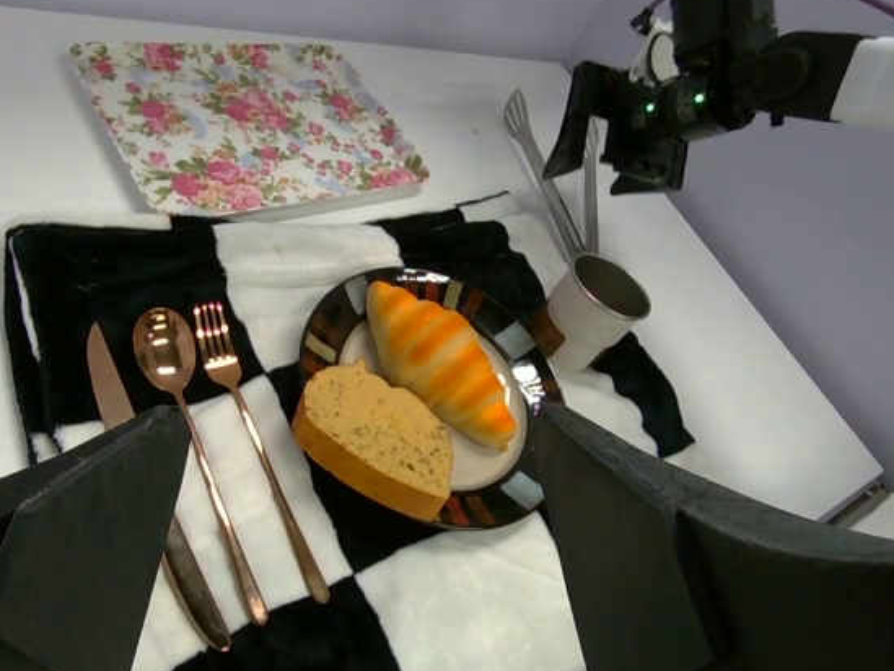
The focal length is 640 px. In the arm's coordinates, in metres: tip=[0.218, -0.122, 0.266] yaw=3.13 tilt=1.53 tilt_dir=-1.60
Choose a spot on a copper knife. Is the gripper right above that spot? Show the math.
Copper knife: pixel (192, 587)
Spot straight below the gripper: (191, 642)
Gap right in the picture ≈ -0.004 m
Gap up in the picture ≈ 0.028 m
Picture right, in the arm's axes = (cos(yaw), sin(yaw)) = (cos(3.13), sin(3.13)) = (-1.000, 0.012)
Picture up, in the arm's axes = (-sin(yaw), cos(yaw)) = (-0.012, -1.000)
Move = gap right × picture right + gap up × picture up = -0.004 × (-1.000, 0.012) + 0.028 × (-0.012, -1.000) = (0.004, -0.028) m
Target = tip + move = (0.218, -0.122) + (0.004, -0.028) = (0.222, -0.150) m
Distance to move = √(0.004² + (-0.028)²) = 0.028 m
Lined up (within 0.02 m)? 0.028 ≥ 0.02, so no
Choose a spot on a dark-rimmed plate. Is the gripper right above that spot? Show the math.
Dark-rimmed plate: pixel (505, 504)
Spot straight below the gripper: (191, 642)
Gap right in the picture ≈ 0.199 m
Gap up in the picture ≈ 0.103 m
Picture right, in the arm's axes = (cos(yaw), sin(yaw)) = (cos(3.13), sin(3.13)) = (-1.000, 0.012)
Picture up, in the arm's axes = (-sin(yaw), cos(yaw)) = (-0.012, -1.000)
Move = gap right × picture right + gap up × picture up = 0.199 × (-1.000, 0.012) + 0.103 × (-0.012, -1.000) = (-0.200, -0.101) m
Target = tip + move = (0.218, -0.122) + (-0.200, -0.101) = (0.018, -0.223) m
Distance to move = √((-0.200)² + (-0.101)²) = 0.224 m
Lined up (within 0.02 m)? 0.224 ≥ 0.02, so no
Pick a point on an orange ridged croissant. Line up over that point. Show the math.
Orange ridged croissant: pixel (438, 362)
Spot straight below the gripper: (191, 642)
Gap right in the picture ≈ 0.135 m
Gap up in the picture ≈ 0.187 m
Picture right, in the arm's axes = (cos(yaw), sin(yaw)) = (cos(3.13), sin(3.13)) = (-1.000, 0.012)
Picture up, in the arm's axes = (-sin(yaw), cos(yaw)) = (-0.012, -1.000)
Move = gap right × picture right + gap up × picture up = 0.135 × (-1.000, 0.012) + 0.187 × (-0.012, -1.000) = (-0.137, -0.185) m
Target = tip + move = (0.218, -0.122) + (-0.137, -0.185) = (0.081, -0.307) m
Distance to move = √((-0.137)² + (-0.185)²) = 0.230 m
Lined up to begin with (within 0.02 m)? 0.230 ≥ 0.02, so no
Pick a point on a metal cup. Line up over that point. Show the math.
Metal cup: pixel (598, 308)
Spot straight below the gripper: (191, 642)
Gap right in the picture ≈ 0.267 m
Gap up in the picture ≈ 0.254 m
Picture right, in the arm's axes = (cos(yaw), sin(yaw)) = (cos(3.13), sin(3.13)) = (-1.000, 0.012)
Picture up, in the arm's axes = (-sin(yaw), cos(yaw)) = (-0.012, -1.000)
Move = gap right × picture right + gap up × picture up = 0.267 × (-1.000, 0.012) + 0.254 × (-0.012, -1.000) = (-0.270, -0.251) m
Target = tip + move = (0.218, -0.122) + (-0.270, -0.251) = (-0.052, -0.373) m
Distance to move = √((-0.270)² + (-0.251)²) = 0.369 m
Lined up to begin with (within 0.02 m)? 0.369 ≥ 0.02, so no
